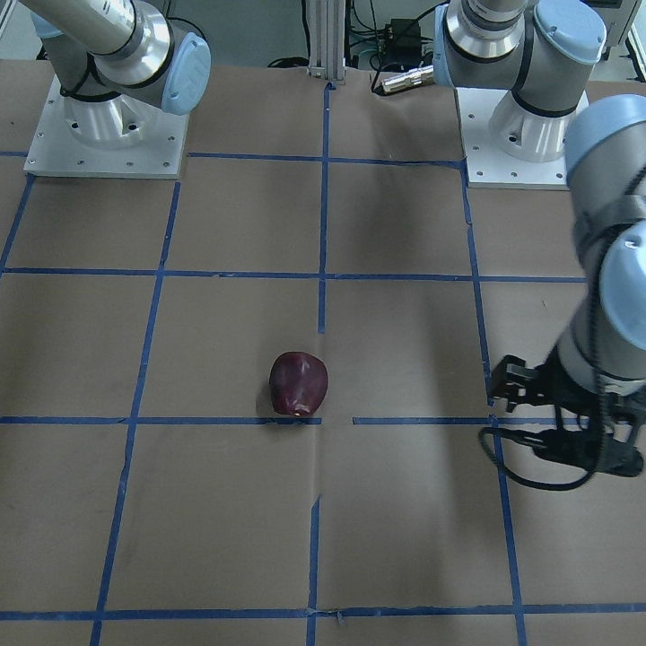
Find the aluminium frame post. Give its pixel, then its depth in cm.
(327, 18), 108.9 cm
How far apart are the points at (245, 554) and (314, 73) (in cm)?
85.7
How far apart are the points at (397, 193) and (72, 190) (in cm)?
54.0
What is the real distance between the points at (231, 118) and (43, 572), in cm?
78.4
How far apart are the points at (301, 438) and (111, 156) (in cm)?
59.5
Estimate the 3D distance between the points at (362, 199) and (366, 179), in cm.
4.8
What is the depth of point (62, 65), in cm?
94.0
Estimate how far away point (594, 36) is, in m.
0.925
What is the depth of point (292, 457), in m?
0.826
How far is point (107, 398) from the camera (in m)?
0.857
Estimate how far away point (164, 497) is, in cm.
79.3
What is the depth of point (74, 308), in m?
0.919
